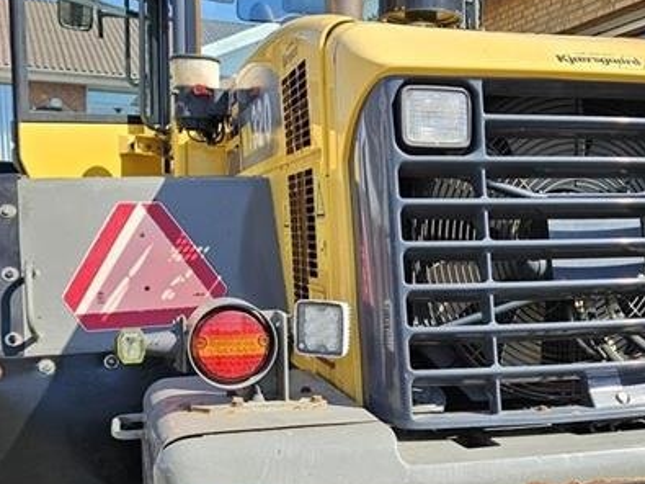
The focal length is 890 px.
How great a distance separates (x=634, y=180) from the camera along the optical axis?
2436 mm

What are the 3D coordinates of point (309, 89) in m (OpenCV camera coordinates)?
(-0.03, -0.41, 2.51)

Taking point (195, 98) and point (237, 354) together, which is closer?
point (237, 354)

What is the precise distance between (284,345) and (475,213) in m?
0.57

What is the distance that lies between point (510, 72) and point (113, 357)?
4.33ft

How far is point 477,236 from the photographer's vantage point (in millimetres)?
2178

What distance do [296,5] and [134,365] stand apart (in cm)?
191

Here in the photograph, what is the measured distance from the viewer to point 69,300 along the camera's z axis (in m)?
2.55

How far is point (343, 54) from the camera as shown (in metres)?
2.32

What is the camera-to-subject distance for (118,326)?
8.42 feet

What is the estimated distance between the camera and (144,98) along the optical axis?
388cm

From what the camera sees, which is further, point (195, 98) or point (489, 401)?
point (195, 98)

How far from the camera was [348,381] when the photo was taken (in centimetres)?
231

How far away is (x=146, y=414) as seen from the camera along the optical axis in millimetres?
2178

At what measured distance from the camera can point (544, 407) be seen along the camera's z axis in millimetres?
2173

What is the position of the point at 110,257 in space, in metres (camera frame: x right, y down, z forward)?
(-0.59, 0.05, 2.59)

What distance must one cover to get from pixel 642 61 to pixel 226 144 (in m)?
1.62

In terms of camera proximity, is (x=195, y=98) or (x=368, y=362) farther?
(x=195, y=98)

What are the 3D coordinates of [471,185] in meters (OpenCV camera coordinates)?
(0.37, -0.14, 2.22)

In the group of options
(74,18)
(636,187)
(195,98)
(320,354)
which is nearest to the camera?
(320,354)

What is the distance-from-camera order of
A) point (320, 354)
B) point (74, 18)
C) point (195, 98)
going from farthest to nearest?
point (74, 18) → point (195, 98) → point (320, 354)

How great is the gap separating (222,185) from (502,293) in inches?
39.4

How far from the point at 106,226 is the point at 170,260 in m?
0.20
